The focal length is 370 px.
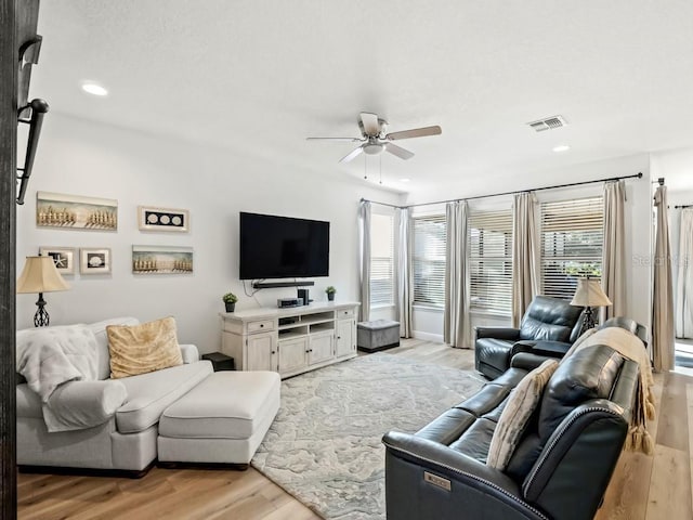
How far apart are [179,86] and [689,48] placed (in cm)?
343

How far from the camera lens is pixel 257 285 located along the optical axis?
4676 millimetres

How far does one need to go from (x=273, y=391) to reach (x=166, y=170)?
2.64 m

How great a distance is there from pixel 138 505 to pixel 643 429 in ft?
9.04

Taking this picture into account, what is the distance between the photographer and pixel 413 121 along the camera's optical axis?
345cm

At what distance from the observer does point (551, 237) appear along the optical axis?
5.09 meters

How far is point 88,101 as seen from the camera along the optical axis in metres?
3.08

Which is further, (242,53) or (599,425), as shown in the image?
(242,53)

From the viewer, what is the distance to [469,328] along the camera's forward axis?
5.84 m

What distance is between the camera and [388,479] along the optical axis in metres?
1.66

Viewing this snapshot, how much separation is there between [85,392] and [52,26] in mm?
2188

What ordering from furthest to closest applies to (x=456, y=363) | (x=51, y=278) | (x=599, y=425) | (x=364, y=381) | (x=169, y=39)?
1. (x=456, y=363)
2. (x=364, y=381)
3. (x=51, y=278)
4. (x=169, y=39)
5. (x=599, y=425)

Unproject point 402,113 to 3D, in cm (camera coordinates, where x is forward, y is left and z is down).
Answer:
(326, -50, -131)

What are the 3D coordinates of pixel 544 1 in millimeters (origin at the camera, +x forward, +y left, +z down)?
(1894, -1024, -1338)

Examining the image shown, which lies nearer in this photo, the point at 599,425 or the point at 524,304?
the point at 599,425

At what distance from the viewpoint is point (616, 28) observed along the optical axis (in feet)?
6.82

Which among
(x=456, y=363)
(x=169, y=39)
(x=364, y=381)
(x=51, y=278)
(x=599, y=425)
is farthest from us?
(x=456, y=363)

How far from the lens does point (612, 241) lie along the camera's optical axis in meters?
4.45

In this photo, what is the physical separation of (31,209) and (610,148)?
5.92 m

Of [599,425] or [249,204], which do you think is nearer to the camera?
[599,425]

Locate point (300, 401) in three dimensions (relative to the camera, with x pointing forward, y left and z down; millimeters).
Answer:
(3600, 453, 1392)

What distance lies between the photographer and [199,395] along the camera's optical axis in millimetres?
2646

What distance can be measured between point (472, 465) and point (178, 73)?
2.98m
